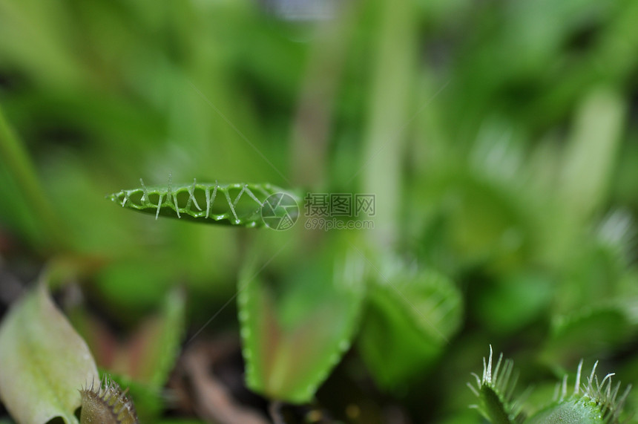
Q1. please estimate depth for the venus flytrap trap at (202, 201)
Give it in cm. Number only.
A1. 10.4

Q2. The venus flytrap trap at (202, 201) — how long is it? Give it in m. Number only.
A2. 0.022

